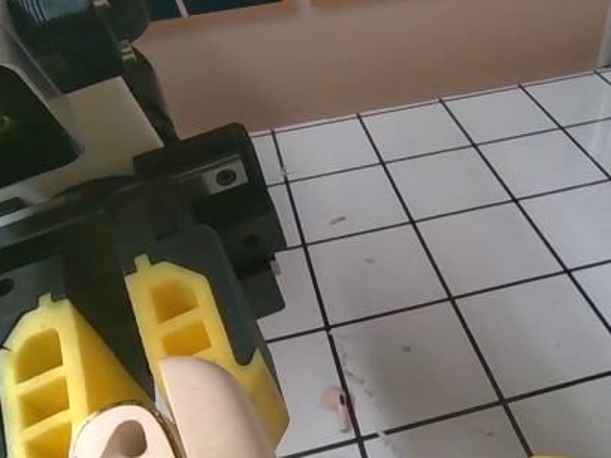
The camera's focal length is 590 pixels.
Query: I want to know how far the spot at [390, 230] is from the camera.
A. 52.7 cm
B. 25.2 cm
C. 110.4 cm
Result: A
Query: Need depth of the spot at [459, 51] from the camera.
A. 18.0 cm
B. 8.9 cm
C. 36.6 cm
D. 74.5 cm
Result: D
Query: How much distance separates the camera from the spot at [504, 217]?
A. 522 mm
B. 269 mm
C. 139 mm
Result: A
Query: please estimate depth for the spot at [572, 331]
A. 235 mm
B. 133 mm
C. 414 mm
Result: C
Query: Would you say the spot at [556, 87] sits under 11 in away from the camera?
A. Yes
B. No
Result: B
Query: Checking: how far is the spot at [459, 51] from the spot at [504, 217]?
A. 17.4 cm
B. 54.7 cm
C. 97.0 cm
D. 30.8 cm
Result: D
